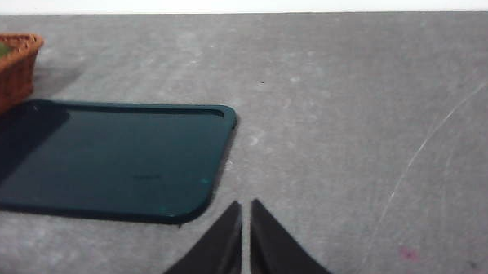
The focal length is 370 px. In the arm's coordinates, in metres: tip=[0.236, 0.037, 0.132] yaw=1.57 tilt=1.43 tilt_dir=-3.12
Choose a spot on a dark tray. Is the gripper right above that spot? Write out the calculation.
Dark tray: at (108, 158)
Where the gripper would land: below the image
Gap right in the image ≈ -0.140 m
Gap up in the image ≈ 0.191 m
Image right, in the arm's axes = (cos(yaw), sin(yaw)) = (cos(1.57), sin(1.57)) = (0.001, 1.000)
Image up, in the arm's axes = (-sin(yaw), cos(yaw)) = (-1.000, 0.001)
Move = gap right * image right + gap up * image up = -0.140 * (0.001, 1.000) + 0.191 * (-1.000, 0.001) = (-0.191, -0.140) m
Goal = tip + move = (0.236, 0.037) + (-0.191, -0.140) = (0.045, -0.103) m
Distance to move = sqrt((-0.191)^2 + (-0.140)^2) = 0.237 m
Lined up (within 0.02 m)? 0.237 >= 0.02, so no
